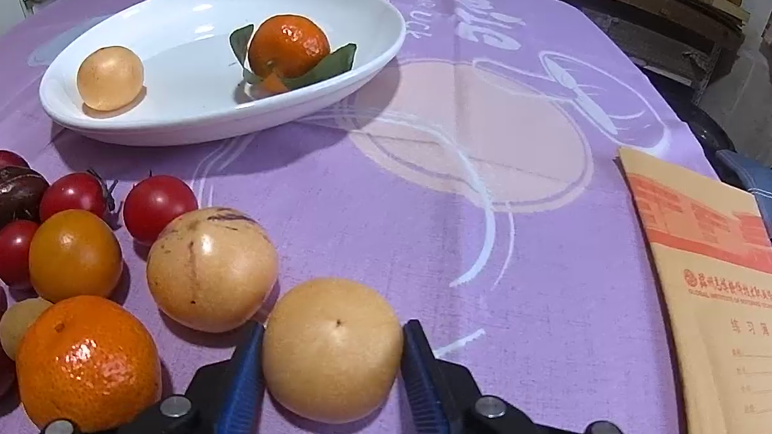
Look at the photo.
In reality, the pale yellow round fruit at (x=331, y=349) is 0.040 metres wide.
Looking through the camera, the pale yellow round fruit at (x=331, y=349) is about 0.104 metres away.
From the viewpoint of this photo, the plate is 0.225 metres away.
